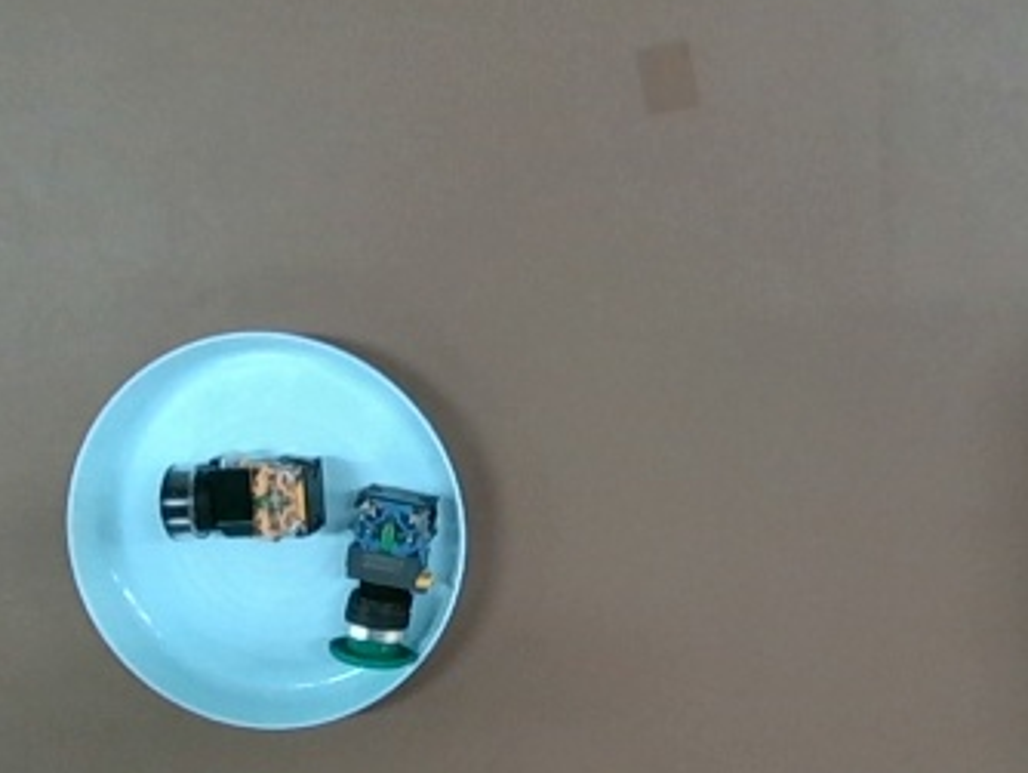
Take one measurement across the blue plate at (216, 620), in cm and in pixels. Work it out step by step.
True span ≈ 18.3 cm
Edges: (266, 334), (266, 728)
Span in the image = 728 − 334 = 394 px
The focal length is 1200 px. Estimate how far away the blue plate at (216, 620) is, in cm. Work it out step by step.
Depth = focal length × true span ÷ span in the image = 1200 × 18.3 ÷ 394 = 55.7 cm
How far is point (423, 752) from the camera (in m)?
0.565
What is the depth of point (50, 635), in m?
0.568
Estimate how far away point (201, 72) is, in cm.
53.5
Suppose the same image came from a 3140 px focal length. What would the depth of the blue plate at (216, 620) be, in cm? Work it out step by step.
Depth = focal length × true span ÷ span in the image = 3140 × 18.3 ÷ 394 = 145.8 cm
